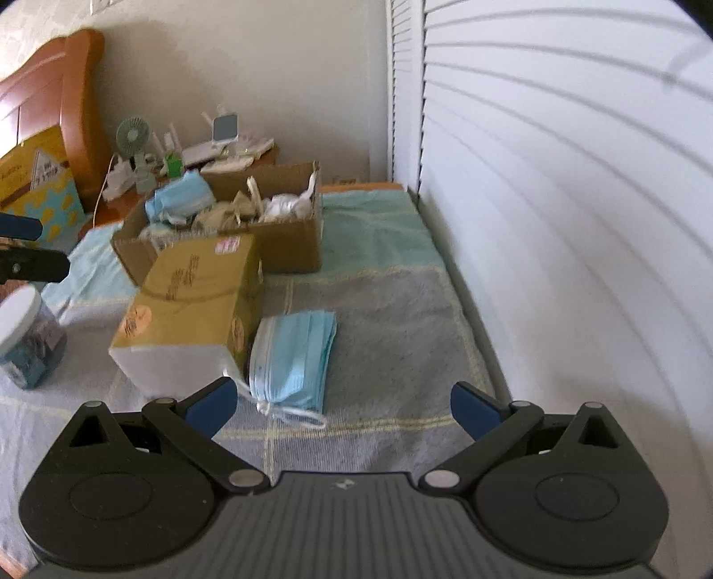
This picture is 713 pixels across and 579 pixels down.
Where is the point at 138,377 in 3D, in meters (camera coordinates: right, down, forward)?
(-0.152, 0.051, 0.208)

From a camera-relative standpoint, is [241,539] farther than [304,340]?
No

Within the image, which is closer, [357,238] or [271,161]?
[357,238]

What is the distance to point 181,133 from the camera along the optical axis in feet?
2.748

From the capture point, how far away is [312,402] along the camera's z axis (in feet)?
0.657

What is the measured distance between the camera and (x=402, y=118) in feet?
2.303

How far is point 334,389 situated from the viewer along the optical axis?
8.88 inches

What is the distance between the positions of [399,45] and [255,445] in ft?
2.706

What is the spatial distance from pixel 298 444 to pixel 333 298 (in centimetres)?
13.6

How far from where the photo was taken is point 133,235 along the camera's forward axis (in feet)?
1.073

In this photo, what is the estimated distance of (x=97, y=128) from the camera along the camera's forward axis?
0.666 metres

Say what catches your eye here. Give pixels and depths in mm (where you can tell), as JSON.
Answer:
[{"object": "wooden headboard", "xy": [58, 103]}, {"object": "open cardboard box", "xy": [290, 250], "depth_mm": 305}, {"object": "yellow-blue box", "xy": [40, 187]}, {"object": "white-lidded jar", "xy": [27, 334]}, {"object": "closed golden box", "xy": [192, 303], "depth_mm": 216}]

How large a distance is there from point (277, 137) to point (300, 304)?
0.800 meters

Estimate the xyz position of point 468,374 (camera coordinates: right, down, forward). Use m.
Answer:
(0.092, 0.050, 0.230)

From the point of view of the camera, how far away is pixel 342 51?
722 millimetres

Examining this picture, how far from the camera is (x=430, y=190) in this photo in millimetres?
416

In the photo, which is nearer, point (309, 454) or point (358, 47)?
point (309, 454)

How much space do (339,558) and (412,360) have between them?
0.207 metres
